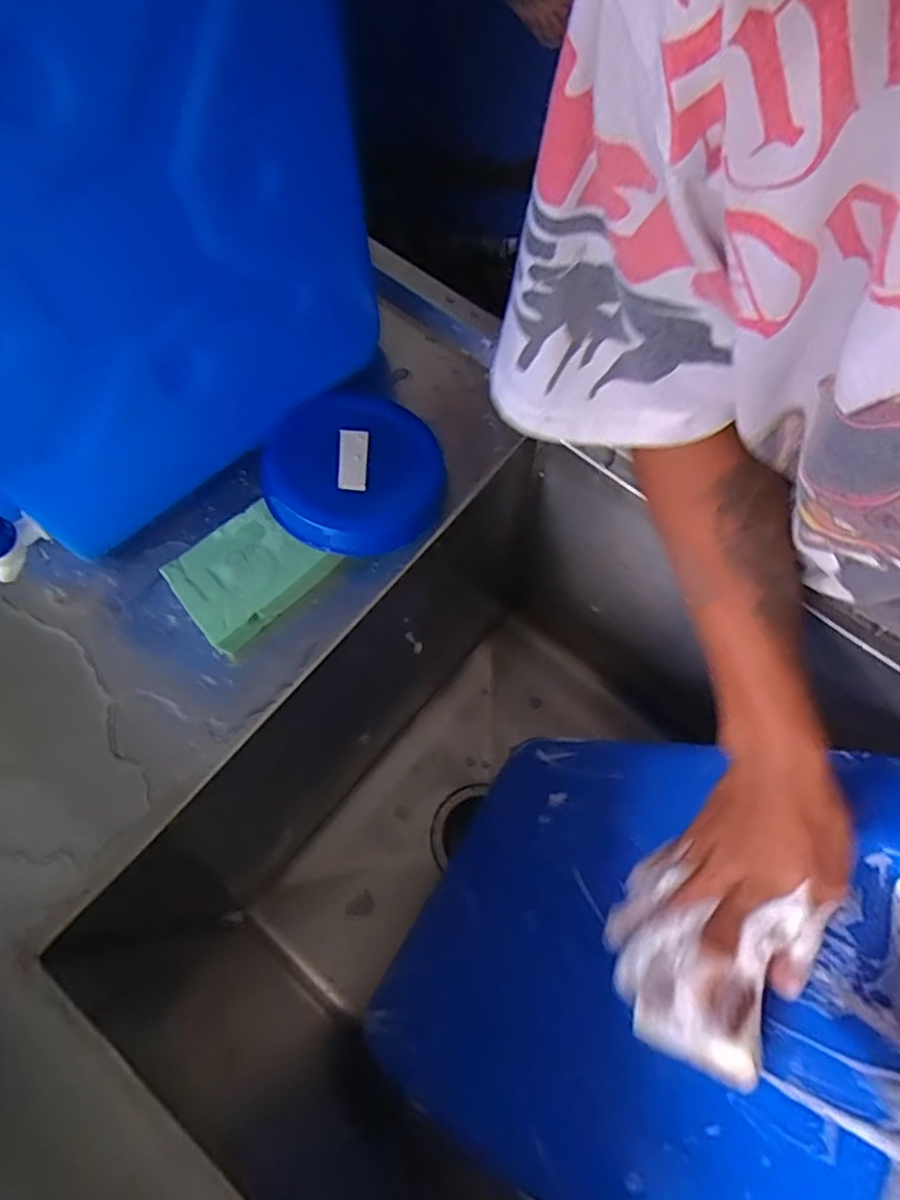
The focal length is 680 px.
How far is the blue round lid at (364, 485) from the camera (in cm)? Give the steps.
Edges: (260, 474), (447, 474)
Real size ≈ 12.6 cm
Size in pixels = 447 − 260 = 187 px
Depth = focal length × real size ÷ size in pixels = 680 × 12.6 ÷ 187 = 45.8 cm
